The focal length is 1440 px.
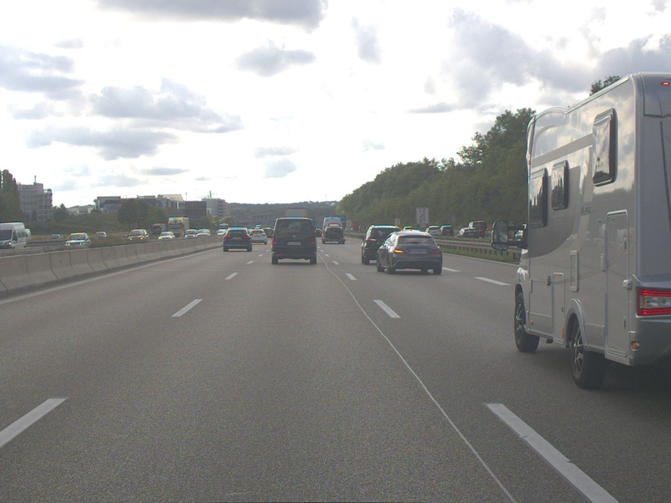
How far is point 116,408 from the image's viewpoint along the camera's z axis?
39.3 ft

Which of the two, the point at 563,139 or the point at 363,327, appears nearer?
the point at 563,139

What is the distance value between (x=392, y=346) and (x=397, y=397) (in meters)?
5.58

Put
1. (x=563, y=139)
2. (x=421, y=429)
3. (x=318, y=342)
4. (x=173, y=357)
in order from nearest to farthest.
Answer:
1. (x=421, y=429)
2. (x=563, y=139)
3. (x=173, y=357)
4. (x=318, y=342)

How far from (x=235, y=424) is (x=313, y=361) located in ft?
17.1

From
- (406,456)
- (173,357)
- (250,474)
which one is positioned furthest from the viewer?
(173,357)

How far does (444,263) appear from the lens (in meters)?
46.1

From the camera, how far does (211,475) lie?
8.70m

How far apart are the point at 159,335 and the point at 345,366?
473cm

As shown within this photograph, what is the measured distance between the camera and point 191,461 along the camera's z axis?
9.21m

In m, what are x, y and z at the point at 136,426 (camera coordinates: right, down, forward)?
(-1.51, 1.32, 10.93)

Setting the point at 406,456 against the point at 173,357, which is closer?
the point at 406,456

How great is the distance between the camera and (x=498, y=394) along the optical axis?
13097mm

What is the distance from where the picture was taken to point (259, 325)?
21.9 m

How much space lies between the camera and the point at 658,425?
36.9 feet

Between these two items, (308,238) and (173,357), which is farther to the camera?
(308,238)

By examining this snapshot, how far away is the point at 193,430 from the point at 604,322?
421 cm

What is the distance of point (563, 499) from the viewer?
8136 mm

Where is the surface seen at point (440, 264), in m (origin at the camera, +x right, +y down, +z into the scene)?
(3.35, 0.43, 46.04)

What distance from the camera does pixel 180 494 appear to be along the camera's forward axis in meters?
8.10

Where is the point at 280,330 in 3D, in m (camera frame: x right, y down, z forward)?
(-0.80, 1.15, 20.90)

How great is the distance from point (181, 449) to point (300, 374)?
5.05m

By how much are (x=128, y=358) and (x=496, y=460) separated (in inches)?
308
